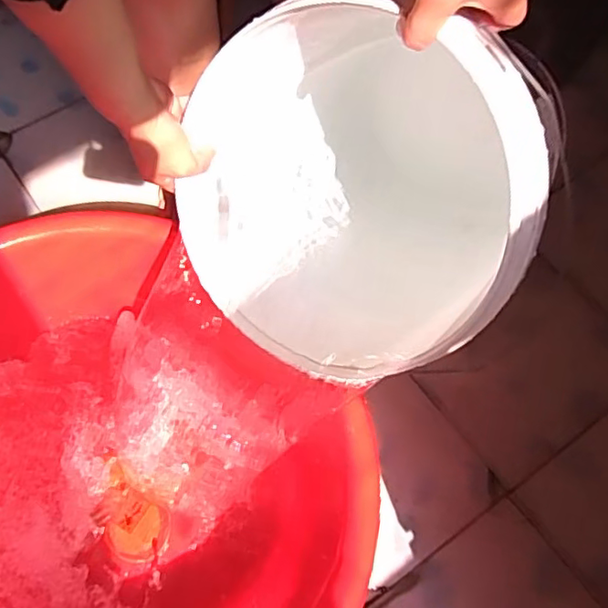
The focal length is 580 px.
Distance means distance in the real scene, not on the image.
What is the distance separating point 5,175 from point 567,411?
93.0 cm

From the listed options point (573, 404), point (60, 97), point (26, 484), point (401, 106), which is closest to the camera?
point (26, 484)

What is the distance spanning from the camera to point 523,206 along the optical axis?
421 millimetres

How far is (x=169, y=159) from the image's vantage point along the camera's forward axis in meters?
0.499

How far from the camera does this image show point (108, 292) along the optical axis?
740mm

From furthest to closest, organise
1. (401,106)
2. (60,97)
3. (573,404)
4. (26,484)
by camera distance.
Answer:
(60,97), (573,404), (401,106), (26,484)

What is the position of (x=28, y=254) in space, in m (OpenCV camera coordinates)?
(-0.326, -0.057, 0.649)

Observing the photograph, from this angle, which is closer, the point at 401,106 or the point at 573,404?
the point at 401,106

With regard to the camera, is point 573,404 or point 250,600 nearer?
point 250,600

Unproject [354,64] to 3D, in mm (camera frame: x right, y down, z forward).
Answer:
(55, -286, 718)

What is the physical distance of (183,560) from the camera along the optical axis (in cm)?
68.9

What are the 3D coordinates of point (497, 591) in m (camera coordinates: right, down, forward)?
(0.233, 0.356, 0.719)

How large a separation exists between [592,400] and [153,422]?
61.3cm

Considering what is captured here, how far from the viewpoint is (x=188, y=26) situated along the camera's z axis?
0.584 metres

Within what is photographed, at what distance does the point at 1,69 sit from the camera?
1.005 metres

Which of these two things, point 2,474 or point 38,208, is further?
point 38,208

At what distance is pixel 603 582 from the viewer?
0.740m

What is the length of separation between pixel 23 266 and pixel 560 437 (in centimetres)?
74.1

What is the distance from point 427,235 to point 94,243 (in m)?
0.398

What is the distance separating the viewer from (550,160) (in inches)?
17.30

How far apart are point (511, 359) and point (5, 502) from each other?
0.691 m

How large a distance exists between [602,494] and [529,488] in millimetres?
97

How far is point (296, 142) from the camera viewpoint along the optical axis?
665 mm
